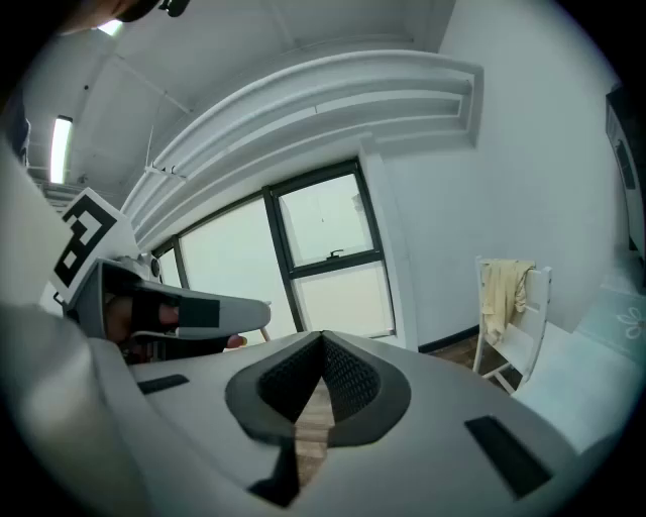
1. For this photo, is the spot at pixel x=375, y=328 or the spot at pixel x=394, y=160 closer to the camera?
The spot at pixel x=394, y=160, it seems.
2. closest to cam between the spot at pixel x=275, y=309 and the spot at pixel x=414, y=265?
That's the spot at pixel x=414, y=265.
3. What is the depth value of the spot at pixel x=297, y=328?
The depth is 141 cm.
4. Am I right that the spot at pixel x=346, y=309 is closer to the camera than the spot at pixel x=384, y=240, or not?
No
